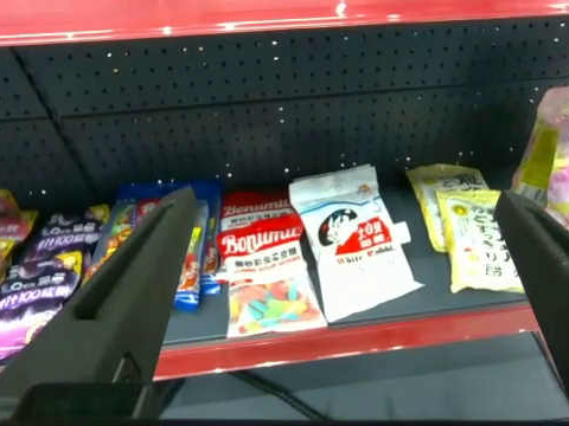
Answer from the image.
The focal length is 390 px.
Q: How far does the camera sit from pixel column 48, row 232?
[A] 13.4 centimeters [B] 22.7 centimeters [C] 38.6 centimeters [D] 65.6 centimeters
A: D
Q: Figure out whether pixel column 261, row 375 or pixel column 538, row 184 is nearer the camera.
[A] pixel column 538, row 184 [B] pixel column 261, row 375
A: A
Q: Give the depth of pixel column 90, row 115 relative to the camera.
[A] 90.5 centimeters [B] 60.8 centimeters [C] 40.8 centimeters
A: B
Q: How far from the camera would you say pixel column 345, row 186 is?
[A] 5.8 centimeters [B] 61.1 centimeters [C] 28.0 centimeters [D] 12.8 centimeters
A: B
Q: I want to know how far pixel column 432, row 146 is from pixel column 117, row 174.
[A] 118.0 centimeters [B] 54.0 centimeters
A: B
